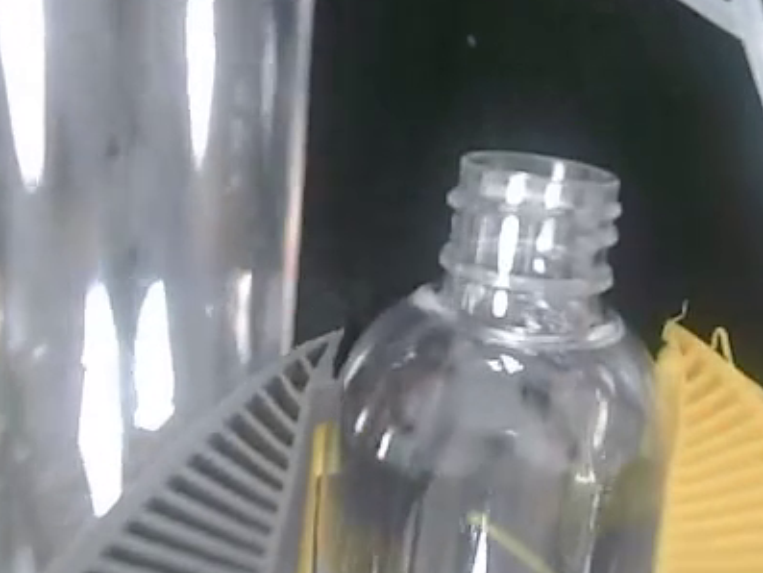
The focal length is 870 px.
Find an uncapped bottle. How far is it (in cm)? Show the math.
Location: (498, 441)
Edges: (341, 428), (654, 435)
Span in the image = sqrt((654 - 341)**2 + (435 - 428)**2) = 313 px
Actual span ~ 4.8 cm
Depth = focal length * actual span / span in the image = 870 * 4.8 / 313 = 13.3 cm
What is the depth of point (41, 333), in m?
0.148
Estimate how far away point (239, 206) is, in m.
0.143
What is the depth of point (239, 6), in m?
0.134
